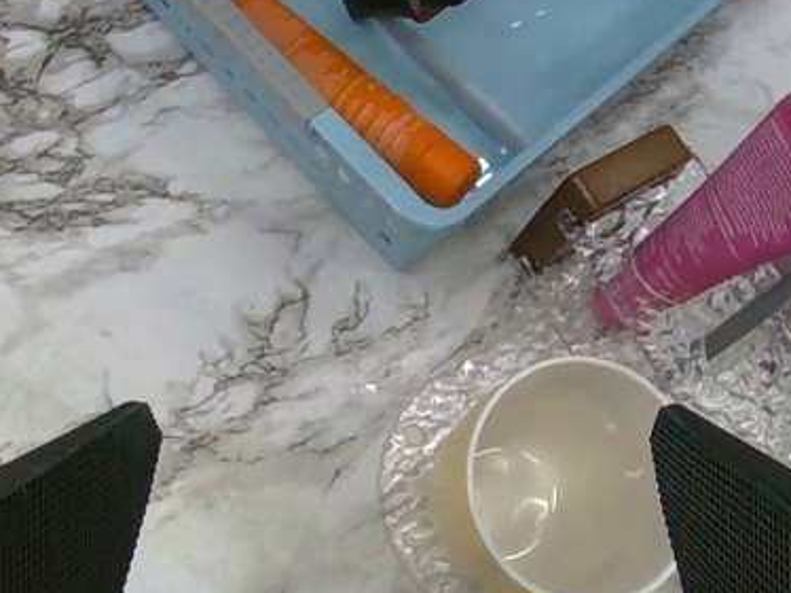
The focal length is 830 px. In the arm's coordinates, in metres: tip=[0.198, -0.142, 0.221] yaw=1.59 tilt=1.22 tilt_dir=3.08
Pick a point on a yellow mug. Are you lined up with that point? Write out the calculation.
Yellow mug: at (544, 494)
Spot straight below the gripper: (314, 529)
Offset right in the image ≈ 0.101 m
Offset up in the image ≈ 0.017 m
Image right, in the arm's axes = (cos(yaw), sin(yaw)) = (cos(1.59), sin(1.59)) = (-0.019, 1.000)
Image up, in the arm's axes = (-sin(yaw), cos(yaw)) = (-1.000, -0.019)
Move = offset right · image right + offset up · image up = 0.101 · (-0.019, 1.000) + 0.017 · (-1.000, -0.019) = (-0.019, 0.101) m
New position = tip + move = (0.198, -0.142) + (-0.019, 0.101) = (0.179, -0.041) m
Length of the move = √((-0.019)² + 0.101²) = 0.103 m
Lined up (within 0.02 m)? 0.103 ≥ 0.02, so no
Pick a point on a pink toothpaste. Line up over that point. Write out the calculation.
Pink toothpaste: at (775, 202)
Spot straight below the gripper: (314, 529)
Offset right in the image ≈ 0.135 m
Offset up in the image ≈ 0.095 m
Image right, in the arm's axes = (cos(yaw), sin(yaw)) = (cos(1.59), sin(1.59)) = (-0.019, 1.000)
Image up, in the arm's axes = (-sin(yaw), cos(yaw)) = (-1.000, -0.019)
Move = offset right · image right + offset up · image up = 0.135 · (-0.019, 1.000) + 0.095 · (-1.000, -0.019) = (-0.098, 0.133) m
New position = tip + move = (0.198, -0.142) + (-0.098, 0.133) = (0.100, -0.009) m
Length of the move = √((-0.098)² + 0.133²) = 0.165 m
Lined up before the move (within 0.02 m)? 0.165 ≥ 0.02, so no
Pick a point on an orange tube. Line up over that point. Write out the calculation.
Orange tube: at (413, 145)
Spot straight below the gripper: (314, 529)
Offset right in the image ≈ 0.033 m
Offset up in the image ≈ 0.166 m
Image right, in the arm's axes = (cos(yaw), sin(yaw)) = (cos(1.59), sin(1.59)) = (-0.019, 1.000)
Image up, in the arm's axes = (-sin(yaw), cos(yaw)) = (-1.000, -0.019)
Move = offset right · image right + offset up · image up = 0.033 · (-0.019, 1.000) + 0.166 · (-1.000, -0.019) = (-0.167, 0.030) m
New position = tip + move = (0.198, -0.142) + (-0.167, 0.030) = (0.031, -0.112) m
Length of the move = √((-0.167)² + 0.030²) = 0.170 m
Lined up before the move (within 0.02 m)? 0.170 ≥ 0.02, so no
